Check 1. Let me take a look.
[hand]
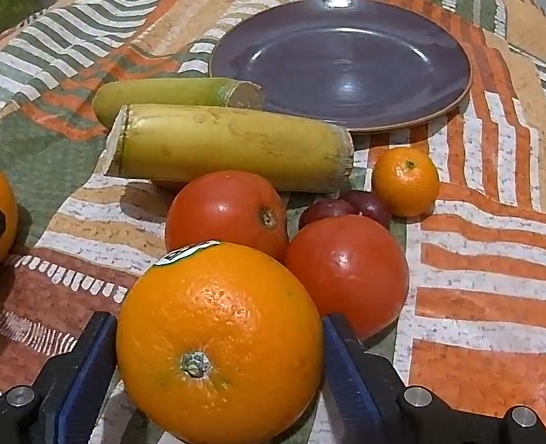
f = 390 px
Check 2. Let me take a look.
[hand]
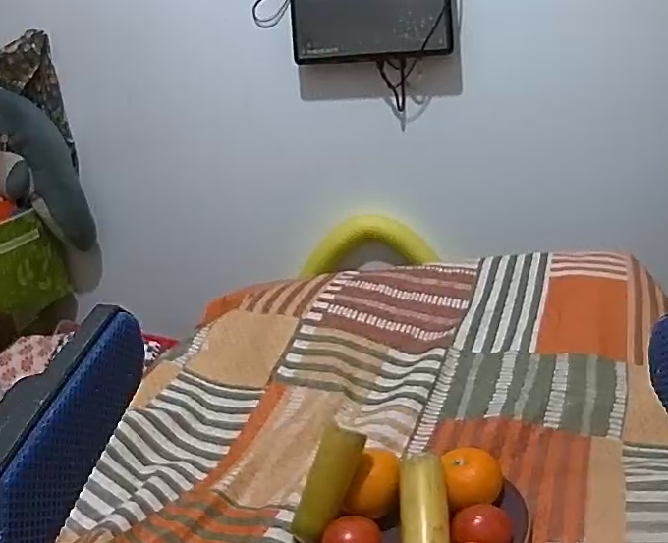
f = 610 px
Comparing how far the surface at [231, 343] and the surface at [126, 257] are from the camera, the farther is the surface at [126, 257].
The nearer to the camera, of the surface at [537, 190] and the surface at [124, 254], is the surface at [537, 190].
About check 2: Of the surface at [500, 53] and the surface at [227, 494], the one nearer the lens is the surface at [227, 494].
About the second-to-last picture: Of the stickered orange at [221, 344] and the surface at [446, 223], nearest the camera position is the stickered orange at [221, 344].
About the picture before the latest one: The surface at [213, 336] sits 0.094 m from the camera.
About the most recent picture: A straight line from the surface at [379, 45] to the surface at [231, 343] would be 0.875 m long.
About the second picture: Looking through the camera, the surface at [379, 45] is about 1.355 m away.
